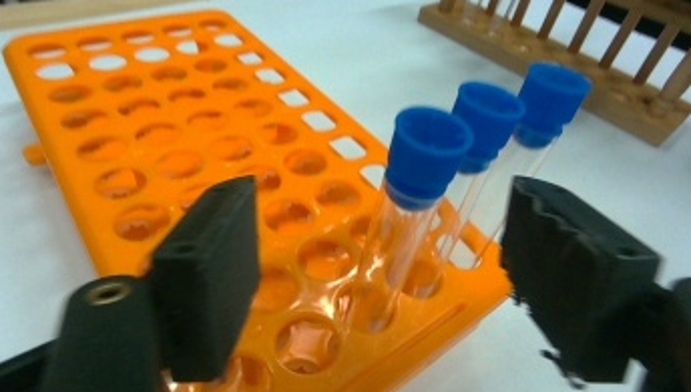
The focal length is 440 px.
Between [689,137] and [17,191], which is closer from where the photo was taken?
[17,191]

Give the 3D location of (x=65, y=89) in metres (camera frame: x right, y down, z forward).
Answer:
(-0.129, -0.049, 0.198)

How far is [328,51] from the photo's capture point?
1.189 feet

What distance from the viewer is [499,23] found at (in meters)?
0.419

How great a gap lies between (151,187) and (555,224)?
5.36 inches

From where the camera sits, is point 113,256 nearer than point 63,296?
Yes

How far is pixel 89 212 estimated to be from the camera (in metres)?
0.149

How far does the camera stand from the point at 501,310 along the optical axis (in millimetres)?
202

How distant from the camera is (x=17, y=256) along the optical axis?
186 millimetres

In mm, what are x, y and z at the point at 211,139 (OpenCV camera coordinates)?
(-57, -24, 185)

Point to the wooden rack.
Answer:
[579, 47]

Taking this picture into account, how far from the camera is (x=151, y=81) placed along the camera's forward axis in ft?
0.689

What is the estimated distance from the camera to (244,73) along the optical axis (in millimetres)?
226

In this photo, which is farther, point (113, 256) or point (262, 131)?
point (262, 131)

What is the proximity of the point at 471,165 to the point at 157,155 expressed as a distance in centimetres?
12.8

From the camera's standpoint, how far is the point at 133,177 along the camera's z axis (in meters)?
0.167

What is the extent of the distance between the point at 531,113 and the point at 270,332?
95mm
